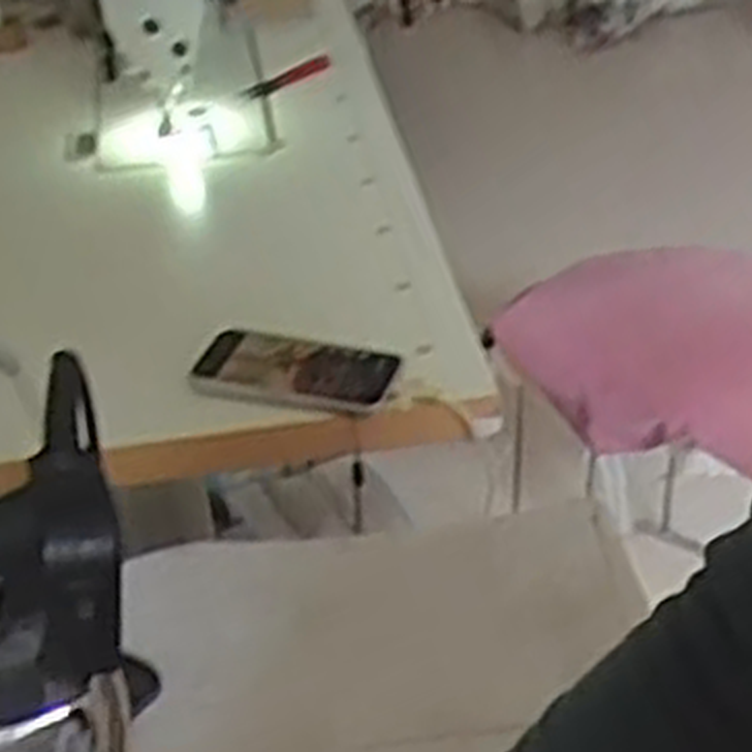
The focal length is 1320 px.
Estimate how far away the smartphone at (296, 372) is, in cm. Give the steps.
Edges: (199, 357), (391, 388)
Physical size across the line of sight ≈ 14.6 cm
Size in pixels = √((391 − 199)² + (388 − 357)²) = 194 px
Distance from the camera = focal length × physical size ÷ size in pixels = 1320 × 14.6 ÷ 194 = 99.3 cm
